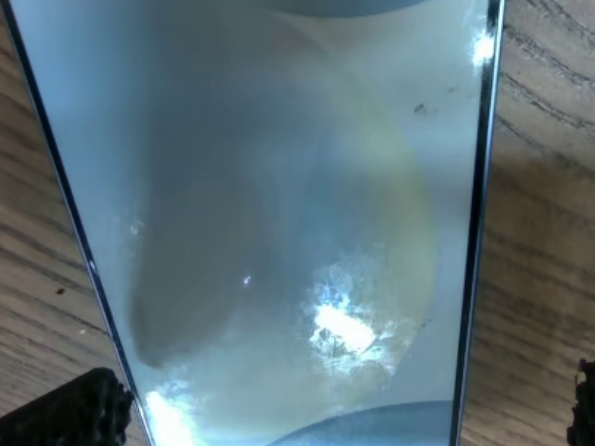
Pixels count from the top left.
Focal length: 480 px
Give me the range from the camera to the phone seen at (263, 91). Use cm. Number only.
8.0
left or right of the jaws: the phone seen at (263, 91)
left
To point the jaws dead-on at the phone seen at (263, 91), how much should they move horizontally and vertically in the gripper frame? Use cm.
left 1.4; up 5.7
